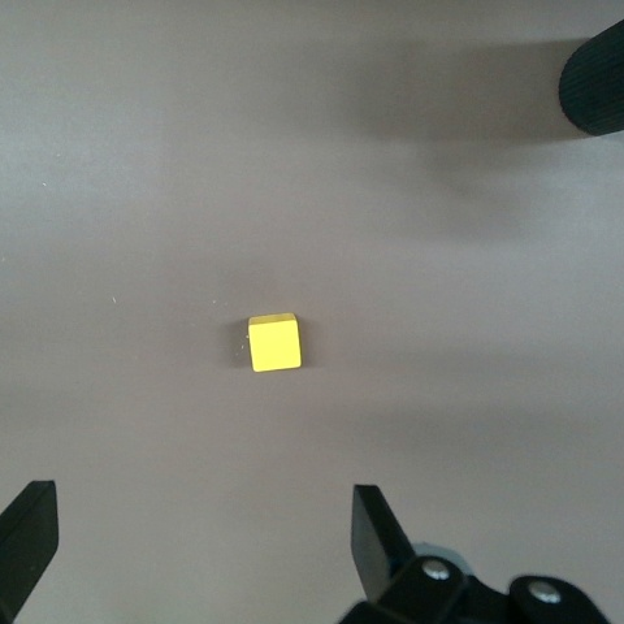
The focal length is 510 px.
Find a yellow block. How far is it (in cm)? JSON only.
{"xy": [272, 334], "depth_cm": 50.9}
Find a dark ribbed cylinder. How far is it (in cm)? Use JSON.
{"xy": [607, 81], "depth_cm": 43.3}
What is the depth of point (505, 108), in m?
0.512
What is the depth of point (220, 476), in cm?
59.2
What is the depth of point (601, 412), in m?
0.564
